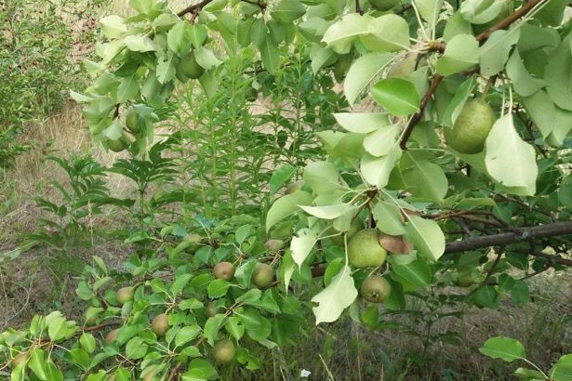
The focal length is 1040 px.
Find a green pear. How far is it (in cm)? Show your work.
Position in the image: (471, 127)
Edges: (457, 151), (485, 102)
Apparent span = √((485 − 457)² + (151 − 102)²) = 56 px
Real span ≈ 4.4 cm
Distance = focal length × real span / apparent span = 1040 × 4.4 / 56 = 81.7 cm
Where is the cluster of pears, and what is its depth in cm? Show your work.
Position in the image: (371, 259)
Edges: (360, 229), (379, 302)
Apparent span = √((379 − 360)² + (302 − 229)²) = 75 px
Real span ≈ 6.4 cm
Distance = focal length × real span / apparent span = 1040 × 6.4 / 75 = 88.7 cm
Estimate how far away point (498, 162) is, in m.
0.767
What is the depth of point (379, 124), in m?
0.836
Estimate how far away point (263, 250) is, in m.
1.256
